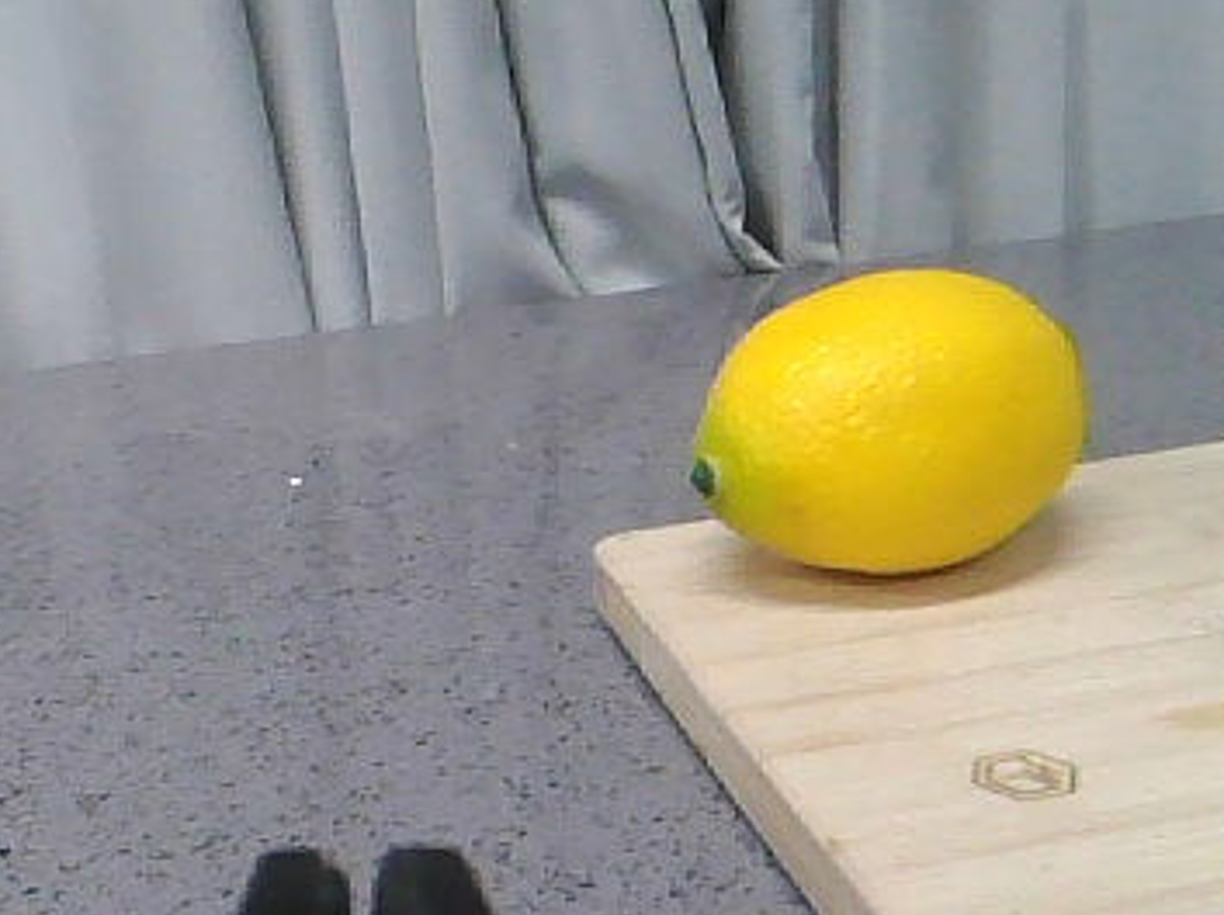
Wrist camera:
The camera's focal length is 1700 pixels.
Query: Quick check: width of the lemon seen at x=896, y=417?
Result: 8.1 centimeters
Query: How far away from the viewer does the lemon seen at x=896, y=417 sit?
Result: 34.6 centimeters
